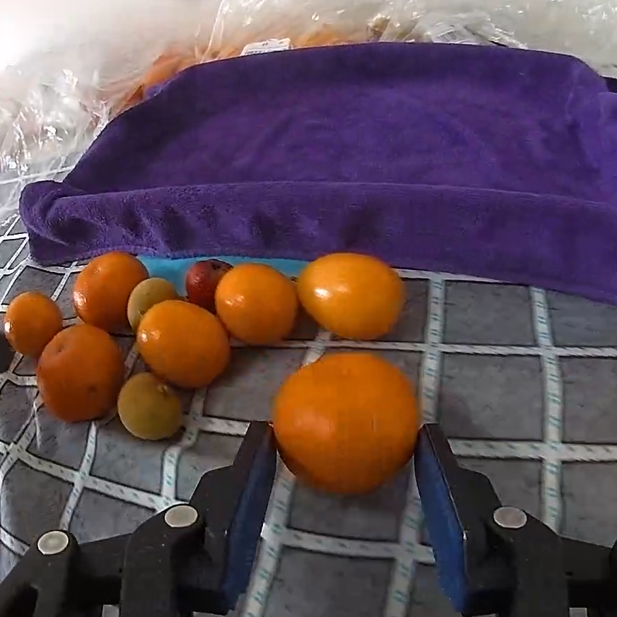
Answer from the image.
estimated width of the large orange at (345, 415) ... 0.038 m
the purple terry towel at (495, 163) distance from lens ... 0.212 m
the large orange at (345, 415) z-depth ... 0.102 m
